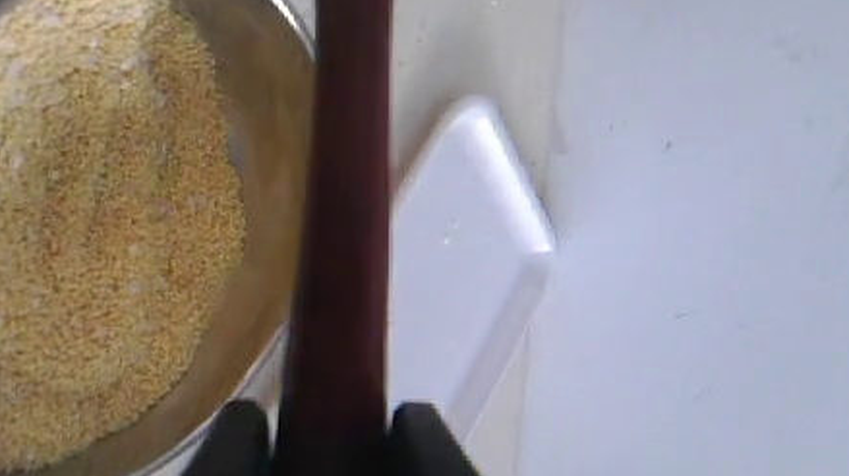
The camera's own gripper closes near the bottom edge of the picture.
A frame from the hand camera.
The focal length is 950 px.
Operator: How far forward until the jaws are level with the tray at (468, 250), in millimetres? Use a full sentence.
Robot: The gripper's remaining advance to be level with the tray at (468, 250) is 360 millimetres.
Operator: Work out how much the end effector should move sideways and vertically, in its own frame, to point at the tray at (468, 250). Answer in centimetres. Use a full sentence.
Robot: To center the tray at (468, 250) on the tool axis, the gripper moves 7.6 centimetres right and 11.8 centimetres down.
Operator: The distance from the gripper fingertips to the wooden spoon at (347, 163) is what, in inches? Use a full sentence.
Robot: Measured from the fingertips, the wooden spoon at (347, 163) is 1.6 inches away.
